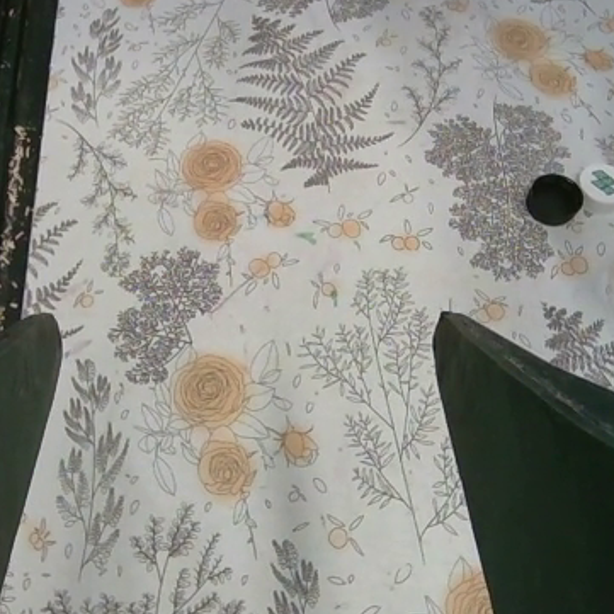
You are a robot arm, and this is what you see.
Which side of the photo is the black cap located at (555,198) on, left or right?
right
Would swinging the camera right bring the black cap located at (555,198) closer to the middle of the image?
yes
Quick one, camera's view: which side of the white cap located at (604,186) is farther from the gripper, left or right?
right
